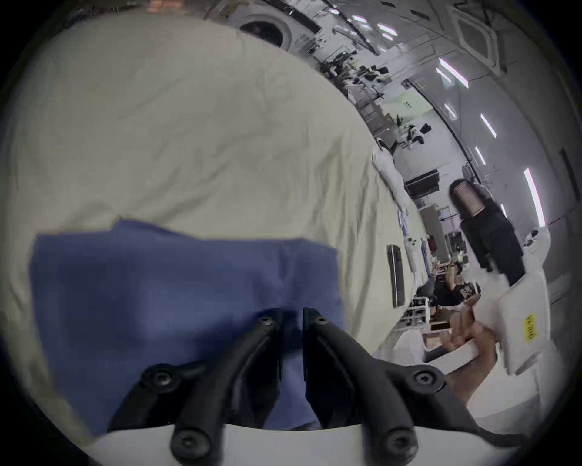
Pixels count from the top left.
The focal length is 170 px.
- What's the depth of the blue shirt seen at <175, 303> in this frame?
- 3.8 in
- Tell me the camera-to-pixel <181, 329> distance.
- 3.7 in
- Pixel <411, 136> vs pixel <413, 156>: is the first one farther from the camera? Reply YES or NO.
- NO
